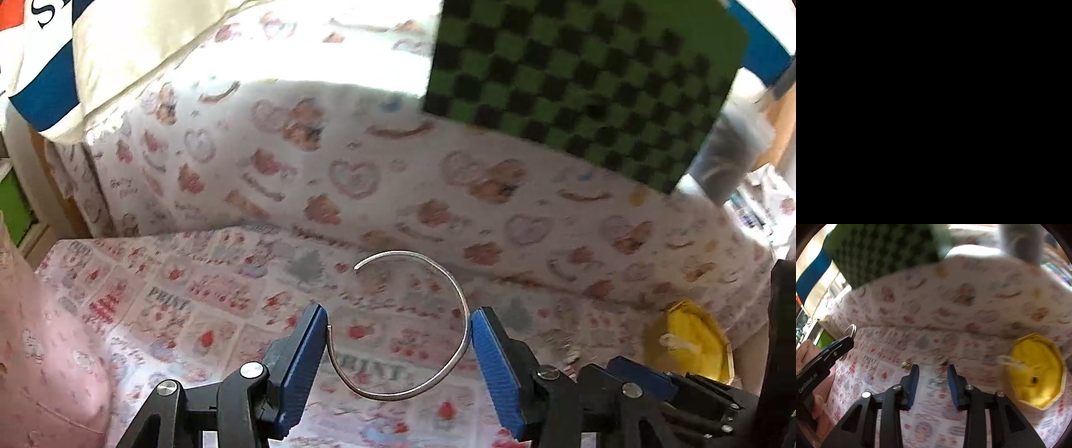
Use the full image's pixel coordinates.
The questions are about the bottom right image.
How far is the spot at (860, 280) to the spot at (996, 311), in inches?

8.6 in

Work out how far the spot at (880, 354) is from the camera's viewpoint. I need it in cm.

Somewhere near 21.4 cm.

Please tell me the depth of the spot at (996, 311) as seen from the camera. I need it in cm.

I'd estimate 13.5 cm.

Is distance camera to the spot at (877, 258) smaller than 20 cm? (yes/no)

Yes

